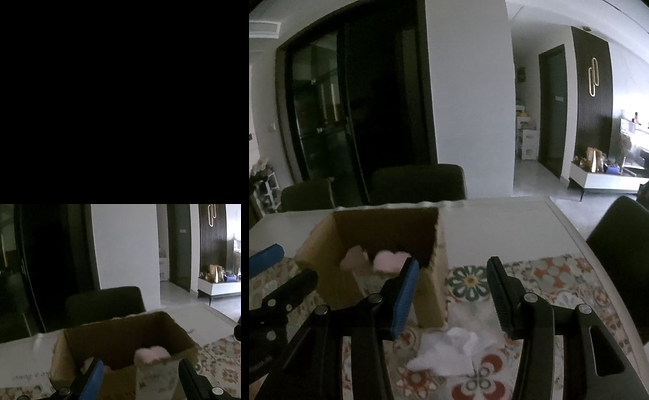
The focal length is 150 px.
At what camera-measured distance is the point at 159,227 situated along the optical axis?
3.41 m

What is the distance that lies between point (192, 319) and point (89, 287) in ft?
3.89

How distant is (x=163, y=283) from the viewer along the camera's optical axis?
11.762ft

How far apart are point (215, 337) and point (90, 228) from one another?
4.097 ft

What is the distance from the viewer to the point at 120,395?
0.21 meters

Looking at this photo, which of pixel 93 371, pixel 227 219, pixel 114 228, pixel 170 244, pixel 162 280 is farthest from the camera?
pixel 162 280

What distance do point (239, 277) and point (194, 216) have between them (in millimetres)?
1459

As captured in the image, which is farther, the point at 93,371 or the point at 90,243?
the point at 90,243

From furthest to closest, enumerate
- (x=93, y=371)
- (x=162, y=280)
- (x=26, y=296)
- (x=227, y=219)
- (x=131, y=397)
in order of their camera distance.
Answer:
1. (x=162, y=280)
2. (x=227, y=219)
3. (x=26, y=296)
4. (x=131, y=397)
5. (x=93, y=371)

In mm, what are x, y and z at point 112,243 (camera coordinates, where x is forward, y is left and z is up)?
(1316, 80, 530)

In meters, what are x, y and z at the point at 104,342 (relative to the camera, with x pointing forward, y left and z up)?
(0.337, 0.038, -0.090)

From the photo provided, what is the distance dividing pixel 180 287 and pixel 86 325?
3.28 meters

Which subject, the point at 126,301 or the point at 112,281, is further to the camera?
the point at 112,281

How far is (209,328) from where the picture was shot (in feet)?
1.61

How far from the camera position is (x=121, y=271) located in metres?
1.42

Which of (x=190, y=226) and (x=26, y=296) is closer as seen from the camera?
(x=26, y=296)

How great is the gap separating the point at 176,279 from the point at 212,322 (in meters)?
3.18

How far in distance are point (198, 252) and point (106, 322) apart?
259.5 centimetres

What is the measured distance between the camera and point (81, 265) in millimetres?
1471

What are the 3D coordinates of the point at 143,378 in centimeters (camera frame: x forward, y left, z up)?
(20.3, -3.1, -11.1)

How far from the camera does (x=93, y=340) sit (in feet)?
1.09

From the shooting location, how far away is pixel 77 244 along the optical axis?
55.23 inches

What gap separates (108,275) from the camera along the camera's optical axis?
1.41 meters
